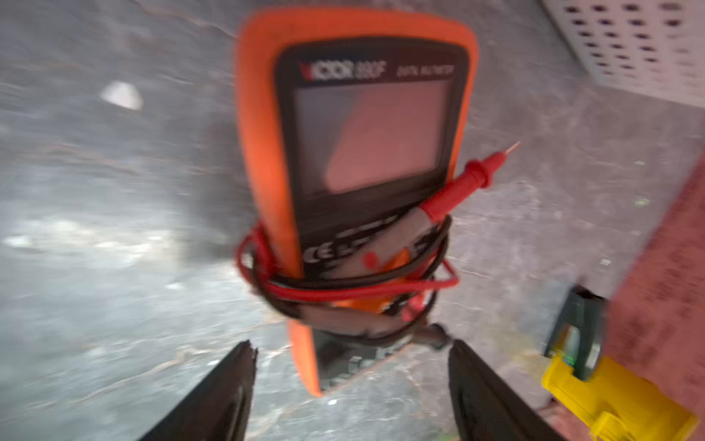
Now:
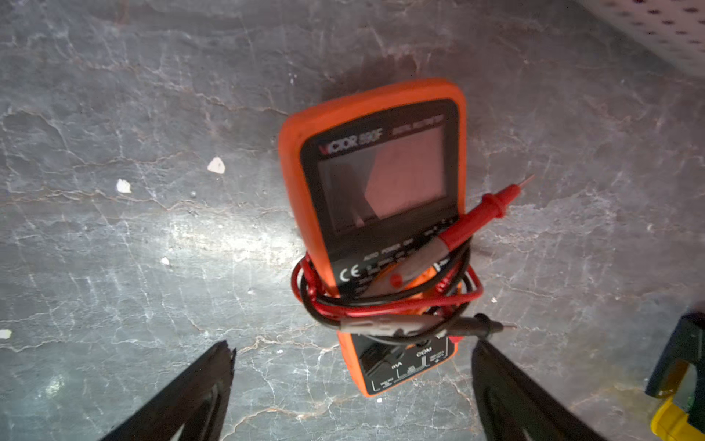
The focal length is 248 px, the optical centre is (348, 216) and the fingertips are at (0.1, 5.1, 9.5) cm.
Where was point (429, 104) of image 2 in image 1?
[442, 48]
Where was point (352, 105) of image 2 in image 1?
[353, 16]
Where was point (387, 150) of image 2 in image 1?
[385, 95]
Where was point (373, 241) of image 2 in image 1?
[350, 214]
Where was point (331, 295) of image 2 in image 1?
[293, 278]
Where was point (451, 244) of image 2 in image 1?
[434, 217]
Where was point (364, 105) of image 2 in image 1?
[369, 21]
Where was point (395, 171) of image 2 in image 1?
[390, 126]
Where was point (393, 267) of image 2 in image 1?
[368, 245]
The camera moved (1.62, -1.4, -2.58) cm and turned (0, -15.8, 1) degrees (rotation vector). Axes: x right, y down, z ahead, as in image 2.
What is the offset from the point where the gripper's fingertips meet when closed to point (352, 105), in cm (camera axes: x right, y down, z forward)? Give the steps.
Same point in image 1: (353, 16)
Lens distortion: small
With the camera's turn undone = (353, 16) rotated by (0, 15.8, -1) degrees = (420, 7)
Parallax in y = 7 - 105 = -98 px
Pixels from centre = 7 - 216 = -209 px
Depth = (focal length · move down - pixels from centre · move ahead) / parallax = (248 · (-1.4) - (-209) · (-2.58)) / (-98) = (-347.2 - 539.22) / (-98) = -886.42 / (-98) = 9.0 cm
Right of the camera ≈ 0.2 cm
Down from the camera ≈ -3.8 cm
From the fingertips = (right, down, depth) - fingertips = (0.2, -3.8, 9.0) - (0.1, 5.1, 9.5) = (0.1, -8.9, -0.5) cm
Would closing now pinch that exact spot? no
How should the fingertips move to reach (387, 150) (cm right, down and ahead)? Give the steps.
Same point in image 1: (385, 95)
Lens distortion: small
With the camera's turn undone = (385, 95) rotated by (0, 15.8, -1) degrees = (457, 84)
Parallax in x = 457 - 387 = 70 px
Pixels from centre = 457 - 348 = 109 px
Depth = (focal length · move right - pixels from centre · move ahead) / parallax = (248 · 1.62 - 109 · (-2.58)) / 70 = (401.76 - (-281.22)) / 70 = 682.98 / 70 = 9.8 cm
Right of the camera ≈ 1.5 cm
Down from the camera ≈ -2.4 cm
From the fingertips = (right, down, depth) - fingertips = (1.5, -2.4, 9.8) - (0.1, 5.1, 9.5) = (1.4, -7.5, 0.3) cm
Would closing now pinch that exact spot? no
